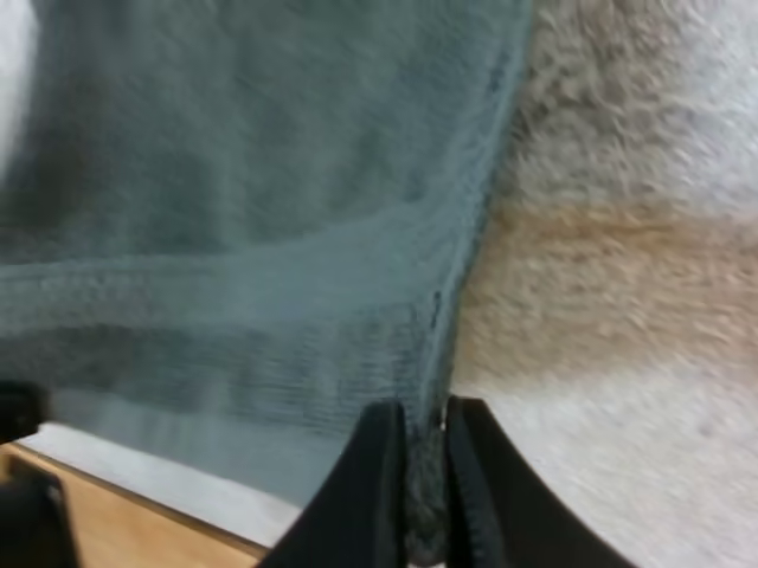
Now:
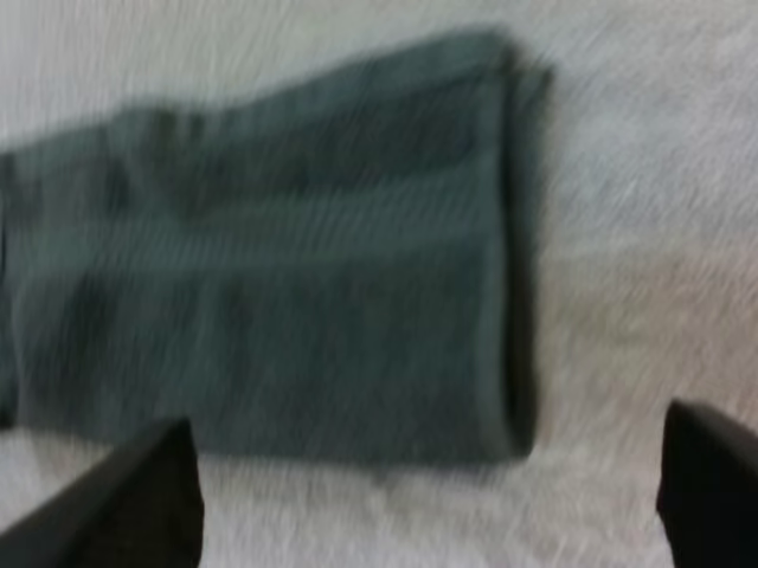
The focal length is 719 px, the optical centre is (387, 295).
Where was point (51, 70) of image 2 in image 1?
out of view
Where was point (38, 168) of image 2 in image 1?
out of view
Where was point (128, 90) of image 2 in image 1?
out of view
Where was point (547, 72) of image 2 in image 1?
out of view
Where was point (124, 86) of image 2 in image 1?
out of view
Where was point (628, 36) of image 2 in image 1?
out of view
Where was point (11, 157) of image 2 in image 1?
out of view
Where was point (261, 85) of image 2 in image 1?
out of view
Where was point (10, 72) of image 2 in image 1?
out of view
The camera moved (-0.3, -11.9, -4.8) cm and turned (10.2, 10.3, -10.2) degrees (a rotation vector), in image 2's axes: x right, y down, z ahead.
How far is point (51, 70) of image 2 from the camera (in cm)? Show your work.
In image 1: out of view, so can't triangulate
Depth by eye: about 36.7 cm
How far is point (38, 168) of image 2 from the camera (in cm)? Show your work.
In image 1: out of view, so can't triangulate
Depth by eye: about 36.9 cm
